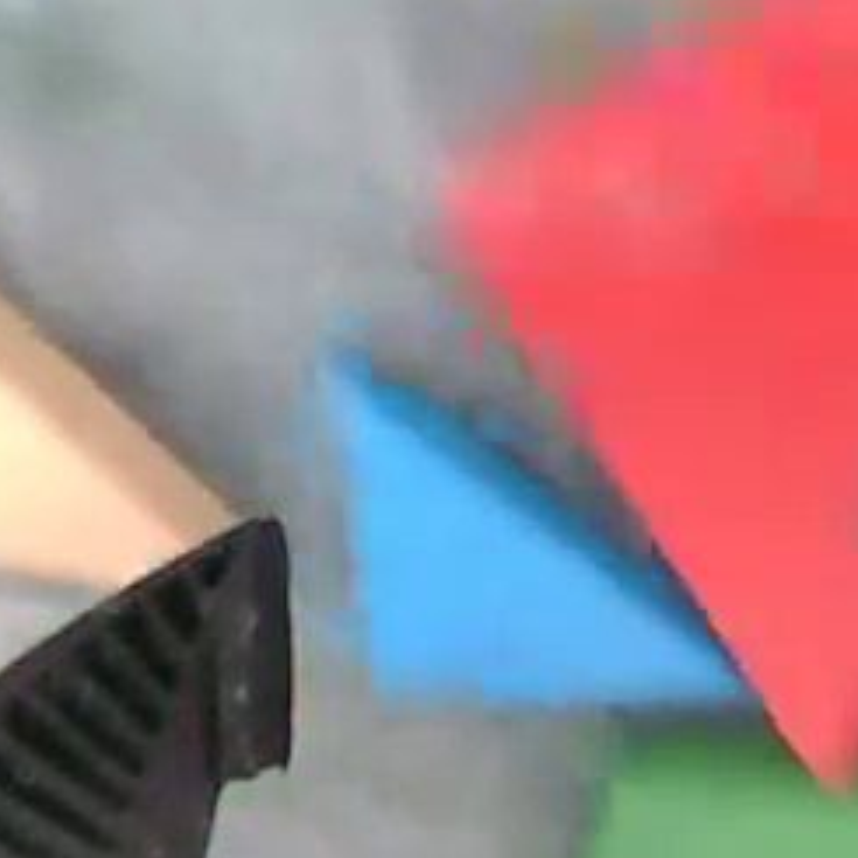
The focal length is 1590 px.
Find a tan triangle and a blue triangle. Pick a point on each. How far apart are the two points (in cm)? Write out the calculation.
Tan triangle: pixel (8, 467), depth ≈ 13.9 cm
Blue triangle: pixel (499, 600), depth ≈ 14.4 cm
Offset in the image plane ≈ 4.5 cm
Depth offset = 14.4 − 13.9 = 0.5 cm
Distance = √(offset in the image plane² + depth offset²) = √(4.5² + 0.5²) = 4.5 cm
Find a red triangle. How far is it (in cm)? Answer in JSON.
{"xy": [786, 250], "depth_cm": 13.1}
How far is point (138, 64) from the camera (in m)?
0.133
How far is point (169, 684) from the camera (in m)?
0.108
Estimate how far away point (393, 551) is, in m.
0.142
